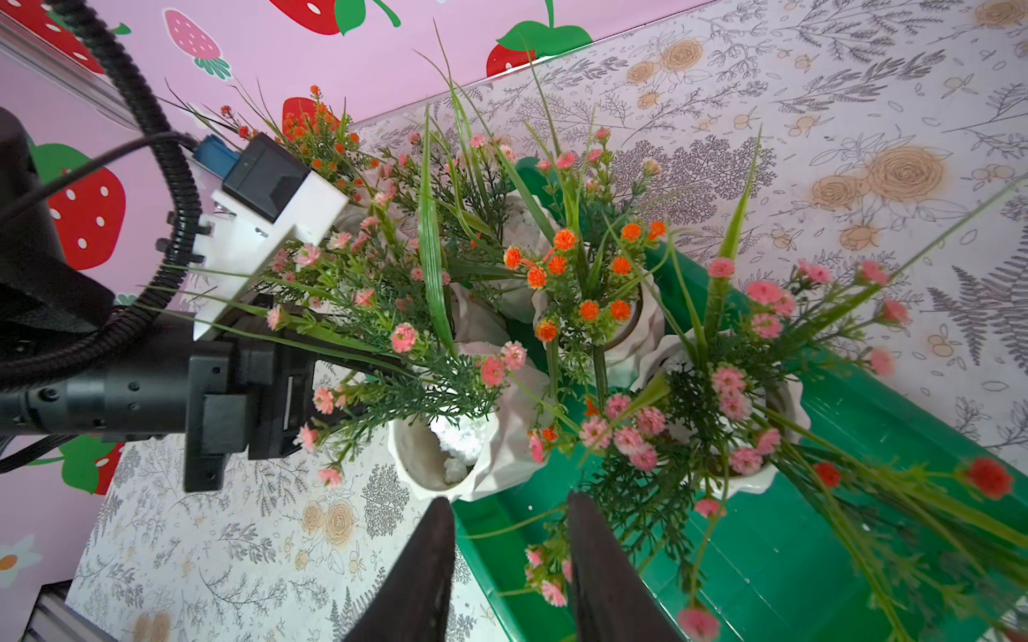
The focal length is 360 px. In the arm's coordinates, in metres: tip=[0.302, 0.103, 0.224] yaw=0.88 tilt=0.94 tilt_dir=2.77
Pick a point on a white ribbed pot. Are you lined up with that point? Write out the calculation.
White ribbed pot: at (669, 355)
Spot straight below the gripper: (620, 498)
Offset right in the image ≈ 0.049 m
Offset up in the image ≈ 0.078 m
Image right, in the arm's axes = (cos(yaw), sin(yaw)) = (cos(0.88), sin(0.88)) = (0.637, 0.771)
Image up, in the arm's axes = (-sin(yaw), cos(yaw)) = (-0.771, 0.637)
Move = offset right × image right + offset up × image up = 0.049 × (0.637, 0.771) + 0.078 × (-0.771, 0.637) = (-0.029, 0.087) m
New position = tip + move = (0.302, 0.103) + (-0.029, 0.087) = (0.273, 0.190) m
Distance to move = √((-0.029)² + 0.087²) = 0.092 m
Lined up (within 0.02 m)? 0.092 ≥ 0.02, so no
